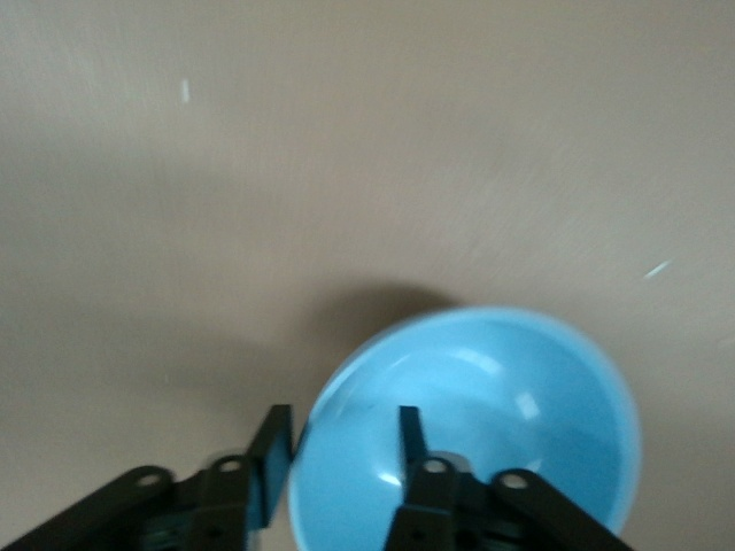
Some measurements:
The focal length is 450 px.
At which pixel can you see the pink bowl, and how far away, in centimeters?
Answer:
This photo doesn't show any pink bowl.
is the point at (357, 265) nearer to camera compared to the point at (320, 486)
Answer:
no
